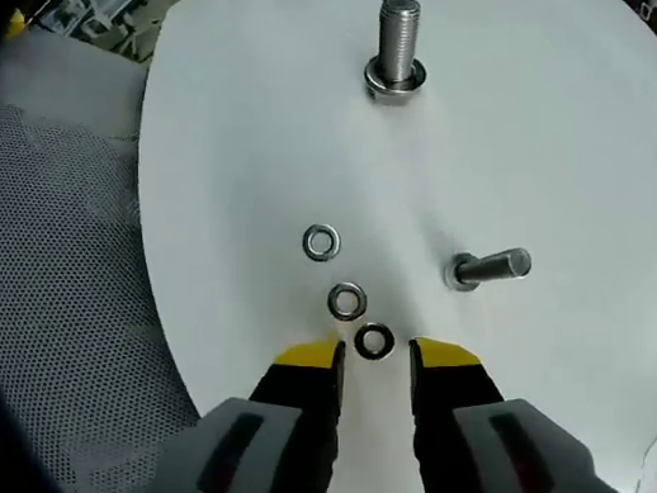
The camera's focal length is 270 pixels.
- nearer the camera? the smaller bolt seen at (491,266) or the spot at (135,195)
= smaller bolt seen at (491,266)
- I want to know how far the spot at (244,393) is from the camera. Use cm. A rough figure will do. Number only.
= 13
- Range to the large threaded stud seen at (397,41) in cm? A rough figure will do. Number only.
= 10
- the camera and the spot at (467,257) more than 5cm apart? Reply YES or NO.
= YES
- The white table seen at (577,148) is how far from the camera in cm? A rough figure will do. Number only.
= 12
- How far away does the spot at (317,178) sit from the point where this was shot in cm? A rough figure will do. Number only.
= 14
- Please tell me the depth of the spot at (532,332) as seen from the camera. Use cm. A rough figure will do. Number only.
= 11
